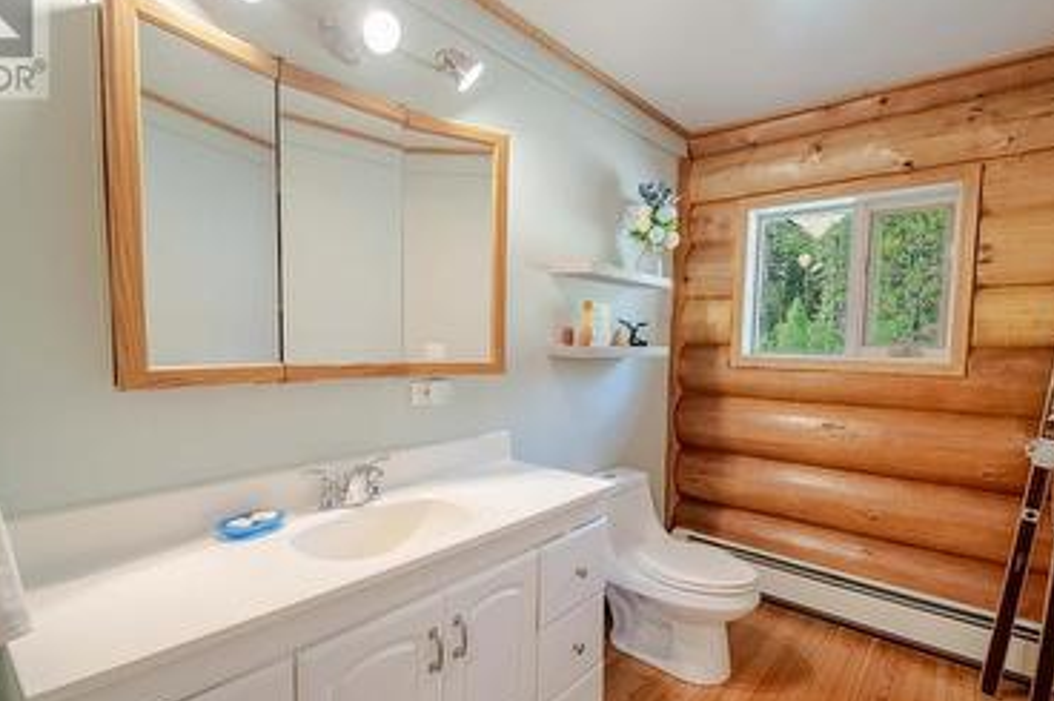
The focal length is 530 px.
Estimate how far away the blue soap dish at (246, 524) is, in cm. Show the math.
Edges: (215, 534), (285, 518)
Real span ≈ 17.2 cm
Span in pixels = √((285 - 215)² + (534 - 518)²) = 72 px
Distance from the camera = focal length × real span / span in pixels = 530 × 17.2 / 72 = 126.6 cm
